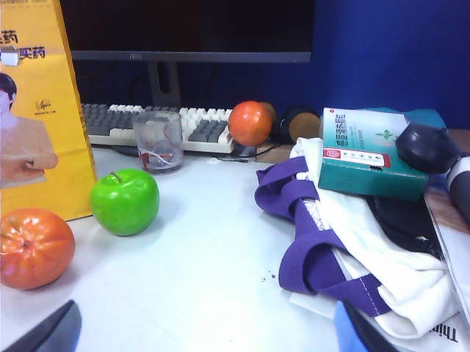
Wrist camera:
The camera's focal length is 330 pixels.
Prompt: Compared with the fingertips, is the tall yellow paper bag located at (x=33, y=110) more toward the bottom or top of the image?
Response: top

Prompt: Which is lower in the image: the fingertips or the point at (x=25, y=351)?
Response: the point at (x=25, y=351)

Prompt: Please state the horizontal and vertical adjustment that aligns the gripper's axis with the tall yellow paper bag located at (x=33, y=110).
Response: left 23.1 cm / down 5.5 cm

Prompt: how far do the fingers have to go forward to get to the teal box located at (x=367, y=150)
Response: roughly 27.6 cm

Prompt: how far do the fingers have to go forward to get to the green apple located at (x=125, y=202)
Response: roughly 24.0 cm

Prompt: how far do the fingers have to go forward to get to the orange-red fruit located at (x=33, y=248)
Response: roughly 15.9 cm

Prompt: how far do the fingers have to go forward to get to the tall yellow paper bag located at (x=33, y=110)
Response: roughly 29.6 cm

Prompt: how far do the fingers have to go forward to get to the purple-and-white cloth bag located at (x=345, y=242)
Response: roughly 17.0 cm

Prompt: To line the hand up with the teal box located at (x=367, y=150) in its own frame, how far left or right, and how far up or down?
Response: right 14.7 cm / down 9.2 cm

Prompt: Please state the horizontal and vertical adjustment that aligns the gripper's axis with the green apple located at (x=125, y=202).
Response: left 12.4 cm / down 14.1 cm

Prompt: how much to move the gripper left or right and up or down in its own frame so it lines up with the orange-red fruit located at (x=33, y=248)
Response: left 18.1 cm / down 13.4 cm

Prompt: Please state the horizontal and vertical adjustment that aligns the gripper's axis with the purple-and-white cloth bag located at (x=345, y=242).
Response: right 10.3 cm / down 13.2 cm

